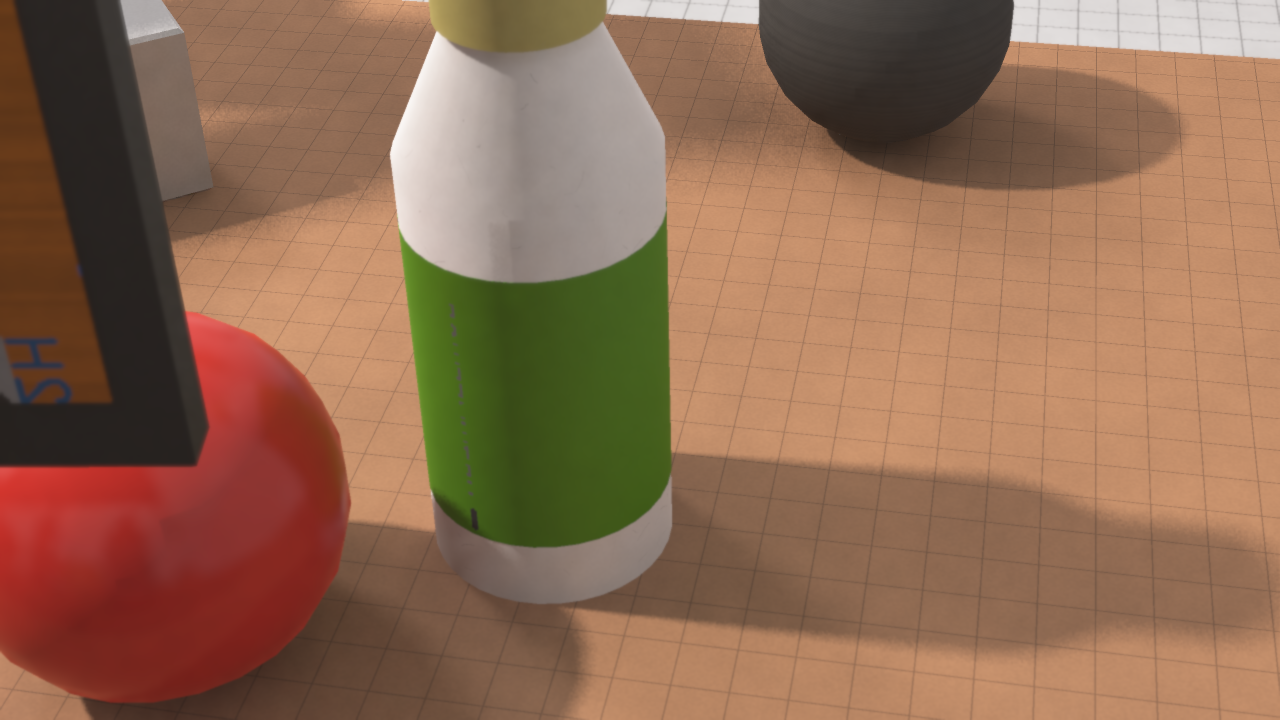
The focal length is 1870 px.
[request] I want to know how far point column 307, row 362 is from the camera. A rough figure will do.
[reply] 432 mm
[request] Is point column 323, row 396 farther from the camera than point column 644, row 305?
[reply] Yes
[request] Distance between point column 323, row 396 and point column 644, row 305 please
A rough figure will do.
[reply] 113 mm
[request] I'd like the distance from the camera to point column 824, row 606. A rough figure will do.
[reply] 364 mm
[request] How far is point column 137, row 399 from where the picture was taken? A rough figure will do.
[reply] 237 mm
